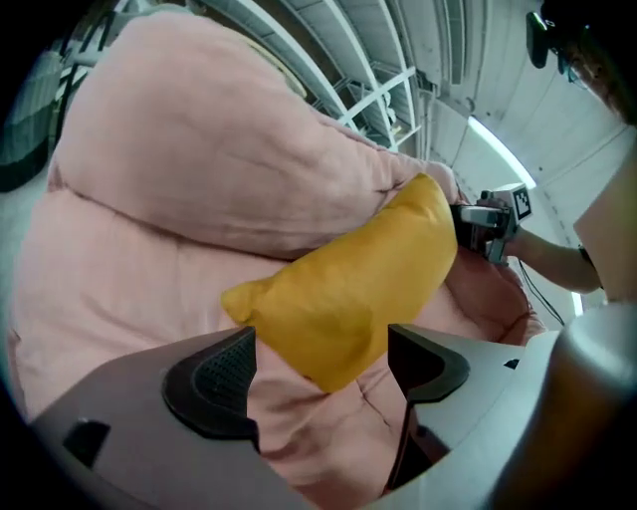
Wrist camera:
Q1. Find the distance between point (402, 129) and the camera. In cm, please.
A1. 179 cm, roughly.

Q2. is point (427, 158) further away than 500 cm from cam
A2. No

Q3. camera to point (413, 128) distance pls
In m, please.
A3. Around 1.66 m.

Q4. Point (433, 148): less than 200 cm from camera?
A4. No

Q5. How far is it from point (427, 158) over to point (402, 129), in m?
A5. Around 1.99 m.

